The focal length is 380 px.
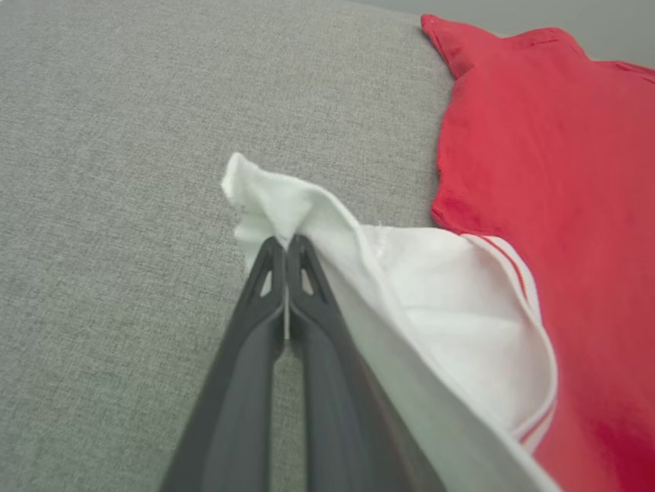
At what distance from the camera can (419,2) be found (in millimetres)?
540

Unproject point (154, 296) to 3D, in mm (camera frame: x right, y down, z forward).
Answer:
(-69, 21, 143)

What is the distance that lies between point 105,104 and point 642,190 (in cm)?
31.1

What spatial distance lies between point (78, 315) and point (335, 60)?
0.730 ft

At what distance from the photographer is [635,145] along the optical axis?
0.255 meters

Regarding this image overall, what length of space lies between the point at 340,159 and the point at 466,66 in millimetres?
128

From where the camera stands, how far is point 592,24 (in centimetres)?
52.5

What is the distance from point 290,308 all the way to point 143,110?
177mm

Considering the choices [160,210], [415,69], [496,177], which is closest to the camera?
[160,210]

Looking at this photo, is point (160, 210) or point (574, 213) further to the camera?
point (574, 213)

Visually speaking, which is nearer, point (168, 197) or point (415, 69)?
point (168, 197)

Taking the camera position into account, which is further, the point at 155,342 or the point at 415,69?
the point at 415,69

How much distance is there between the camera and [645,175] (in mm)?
238

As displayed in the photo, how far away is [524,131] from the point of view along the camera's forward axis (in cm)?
23.8

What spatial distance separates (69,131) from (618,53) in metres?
0.689

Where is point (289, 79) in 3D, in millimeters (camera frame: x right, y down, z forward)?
(-25, -108, 233)

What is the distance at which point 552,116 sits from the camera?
0.842 feet

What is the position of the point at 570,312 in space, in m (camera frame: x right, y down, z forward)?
(0.102, 0.028, 0.174)

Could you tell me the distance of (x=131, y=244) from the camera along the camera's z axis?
15.2cm

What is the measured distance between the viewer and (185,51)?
235mm

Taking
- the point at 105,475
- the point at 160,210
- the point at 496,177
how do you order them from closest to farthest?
the point at 105,475
the point at 160,210
the point at 496,177

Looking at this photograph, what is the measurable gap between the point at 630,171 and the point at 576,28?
42.2cm

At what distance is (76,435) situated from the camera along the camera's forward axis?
116mm
